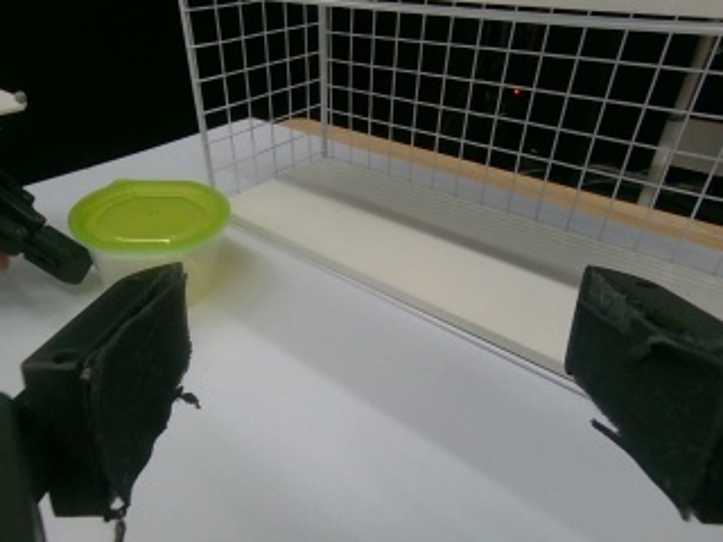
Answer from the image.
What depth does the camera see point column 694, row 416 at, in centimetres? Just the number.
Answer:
7
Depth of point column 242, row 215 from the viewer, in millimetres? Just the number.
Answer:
427
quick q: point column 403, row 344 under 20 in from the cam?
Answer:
Yes
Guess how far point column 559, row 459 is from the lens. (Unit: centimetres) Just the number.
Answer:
25
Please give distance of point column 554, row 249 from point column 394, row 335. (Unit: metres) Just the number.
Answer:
0.16
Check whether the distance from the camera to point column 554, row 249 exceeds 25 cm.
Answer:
Yes
